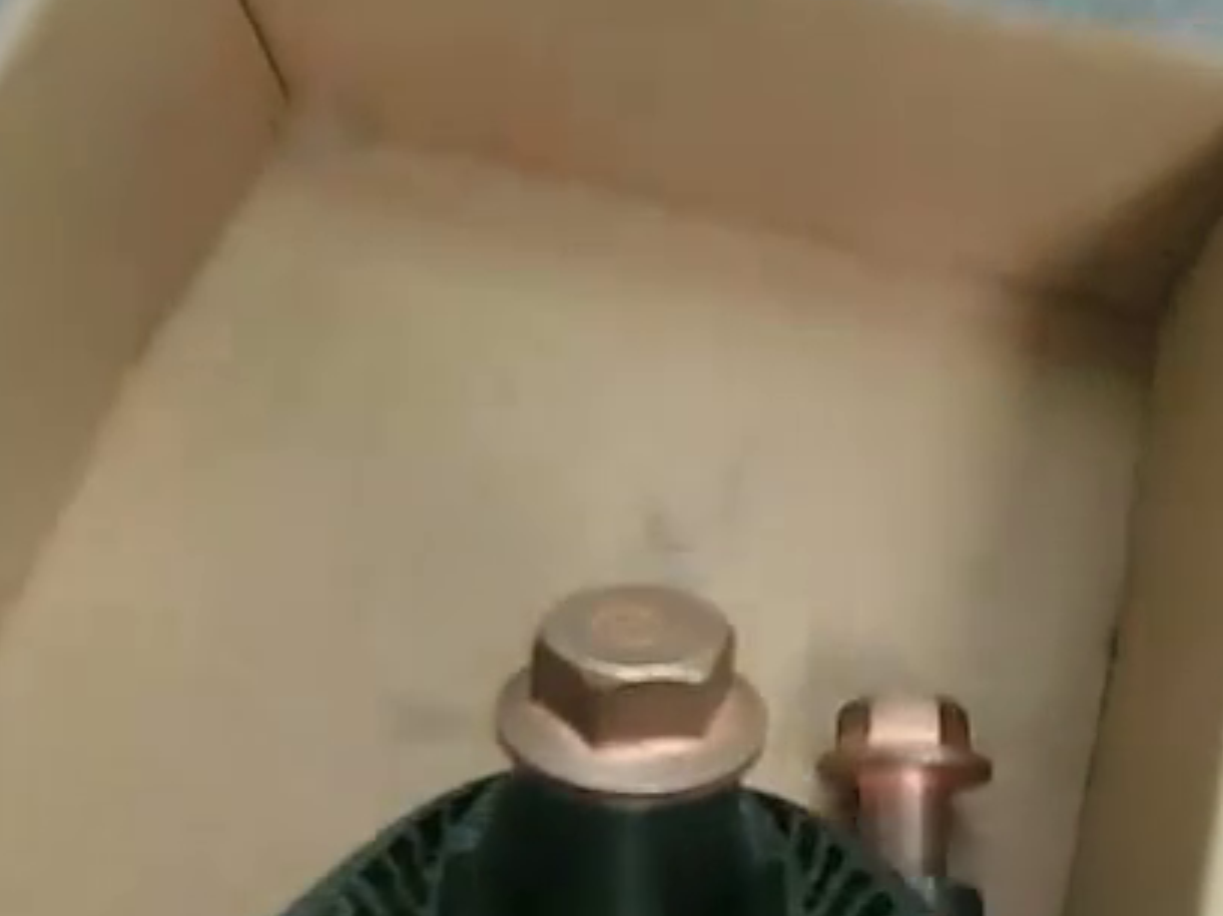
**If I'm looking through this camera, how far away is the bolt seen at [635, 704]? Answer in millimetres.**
roughly 97 millimetres

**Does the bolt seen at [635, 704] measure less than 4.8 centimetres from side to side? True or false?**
true

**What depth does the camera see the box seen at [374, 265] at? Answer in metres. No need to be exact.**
roughly 0.21 metres

